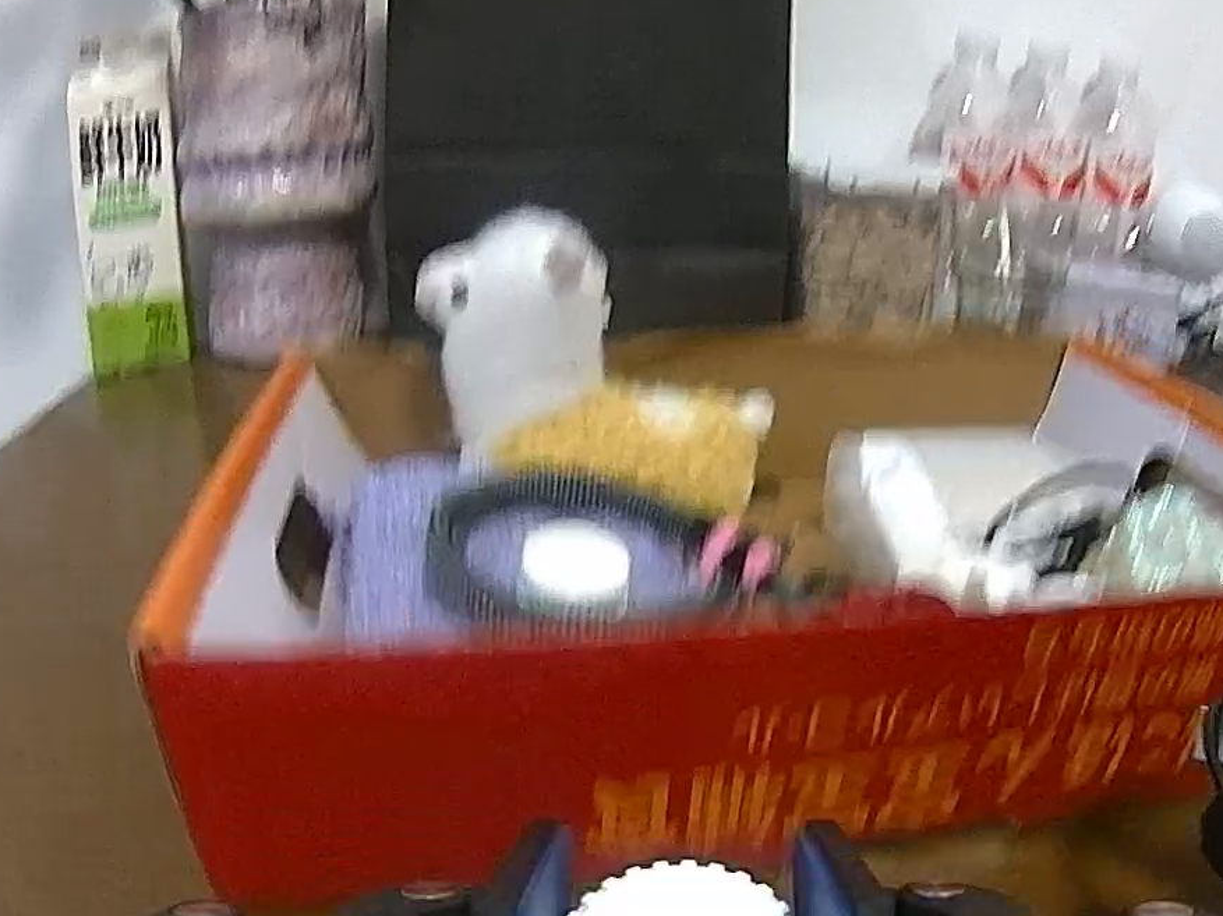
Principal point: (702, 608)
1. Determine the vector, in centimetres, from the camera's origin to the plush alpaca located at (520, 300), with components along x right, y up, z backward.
(-5.4, 9.4, -32.8)
